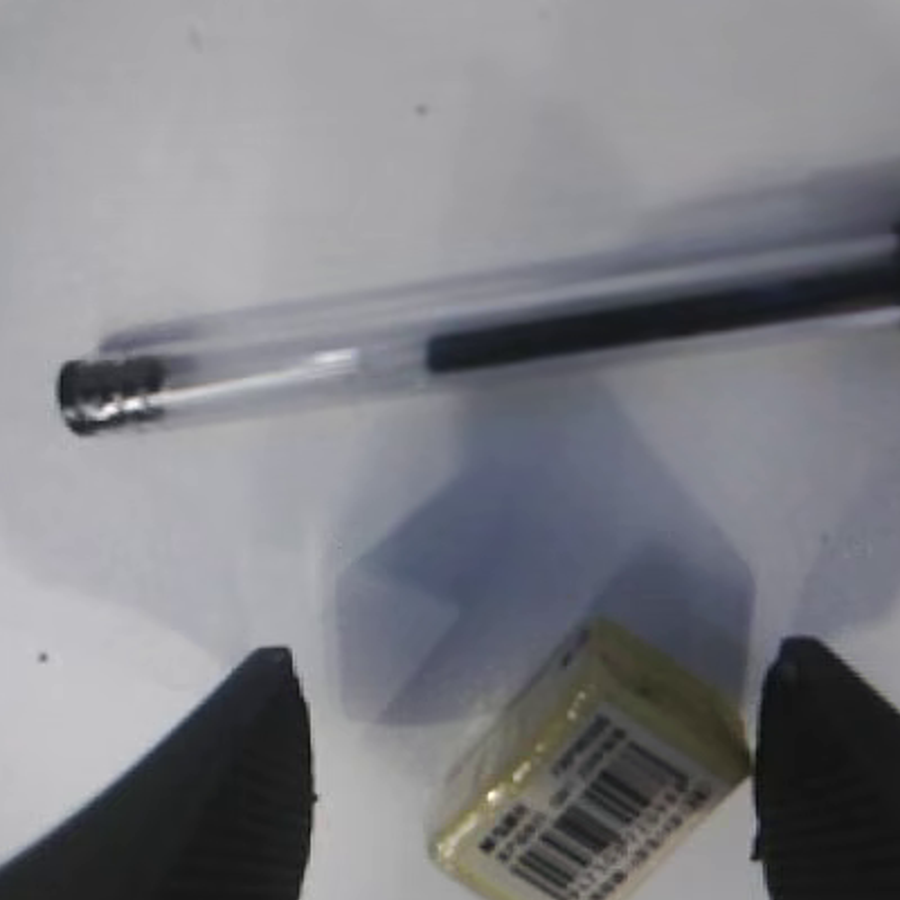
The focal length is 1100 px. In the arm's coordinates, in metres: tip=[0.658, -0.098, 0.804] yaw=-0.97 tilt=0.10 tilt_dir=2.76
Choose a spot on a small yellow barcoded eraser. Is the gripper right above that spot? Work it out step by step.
Small yellow barcoded eraser: pixel (592, 811)
Where the gripper would land: (524, 674)
Gap right in the image ≈ 0.008 m
Gap up in the image ≈ -0.013 m
Image right, in the arm's axes = (cos(yaw), sin(yaw)) = (cos(-0.97), sin(-0.97)) = (0.565, -0.825)
Image up, in the arm's axes = (-sin(yaw), cos(yaw)) = (0.825, 0.565)
Move = gap right × image right + gap up × image up = 0.008 × (0.565, -0.825) + (-0.013) × (0.825, 0.565) = (-0.006, -0.014) m
Target = tip + move = (0.658, -0.098) + (-0.006, -0.014) = (0.652, -0.112) m
Length of the move = √((-0.006)² + (-0.014)²) = 0.015 m
Lined up (within 0.02 m)? 0.015 < 0.02, so yes
